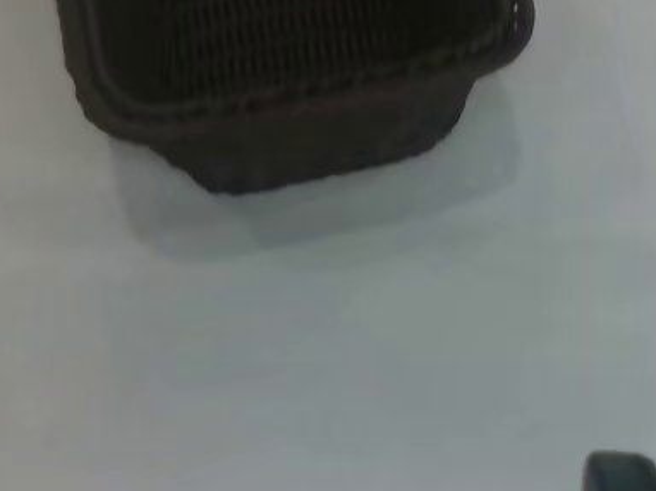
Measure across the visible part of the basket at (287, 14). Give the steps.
Real size: about 19.8 cm
Opposite edges: (60, 19), (533, 19)
Apparent size = 533 - 60 = 473 px
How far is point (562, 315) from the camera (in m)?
0.49
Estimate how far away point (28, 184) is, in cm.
52.0
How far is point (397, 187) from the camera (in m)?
0.53
